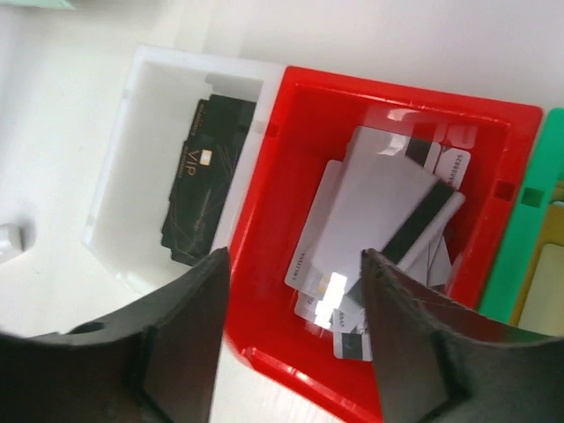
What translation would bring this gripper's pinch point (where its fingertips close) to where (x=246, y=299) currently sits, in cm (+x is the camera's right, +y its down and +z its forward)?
(-2.5, 3.3, 7.0)

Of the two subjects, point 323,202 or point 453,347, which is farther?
point 323,202

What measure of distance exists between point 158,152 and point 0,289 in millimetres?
320

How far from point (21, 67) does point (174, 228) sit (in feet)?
1.13

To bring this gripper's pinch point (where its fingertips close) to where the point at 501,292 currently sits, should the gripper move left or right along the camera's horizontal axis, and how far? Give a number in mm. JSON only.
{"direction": "right", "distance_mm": 80}

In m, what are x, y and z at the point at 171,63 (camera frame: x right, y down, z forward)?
(-0.069, -0.093, 0.241)

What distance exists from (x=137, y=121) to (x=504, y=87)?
23.4cm

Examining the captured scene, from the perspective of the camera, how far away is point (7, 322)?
1.451 feet

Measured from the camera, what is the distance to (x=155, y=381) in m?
0.07

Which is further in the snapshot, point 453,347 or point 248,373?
point 248,373

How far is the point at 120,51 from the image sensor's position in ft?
1.26

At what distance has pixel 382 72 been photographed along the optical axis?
252mm

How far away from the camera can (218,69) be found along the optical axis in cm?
22.3

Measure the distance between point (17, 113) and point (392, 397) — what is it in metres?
0.53

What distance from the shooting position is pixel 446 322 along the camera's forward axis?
0.08m

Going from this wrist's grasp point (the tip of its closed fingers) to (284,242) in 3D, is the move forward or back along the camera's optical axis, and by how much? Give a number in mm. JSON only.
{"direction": "forward", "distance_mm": 83}

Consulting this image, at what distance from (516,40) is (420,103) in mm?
105

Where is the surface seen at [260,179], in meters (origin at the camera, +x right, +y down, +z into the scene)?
(-0.011, -0.017, 0.198)

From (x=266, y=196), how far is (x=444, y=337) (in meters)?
0.14

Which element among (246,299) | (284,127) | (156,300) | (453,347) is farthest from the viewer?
(246,299)

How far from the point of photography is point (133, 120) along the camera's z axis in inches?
10.33

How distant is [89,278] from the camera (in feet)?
1.24

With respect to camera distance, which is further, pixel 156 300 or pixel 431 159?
pixel 431 159

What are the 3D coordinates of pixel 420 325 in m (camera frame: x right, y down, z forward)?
(0.029, 0.023, 0.077)

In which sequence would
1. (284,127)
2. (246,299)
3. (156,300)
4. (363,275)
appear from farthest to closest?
(246,299) → (284,127) → (363,275) → (156,300)

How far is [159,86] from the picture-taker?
26.7 centimetres

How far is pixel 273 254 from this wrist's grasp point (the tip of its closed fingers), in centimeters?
7.8
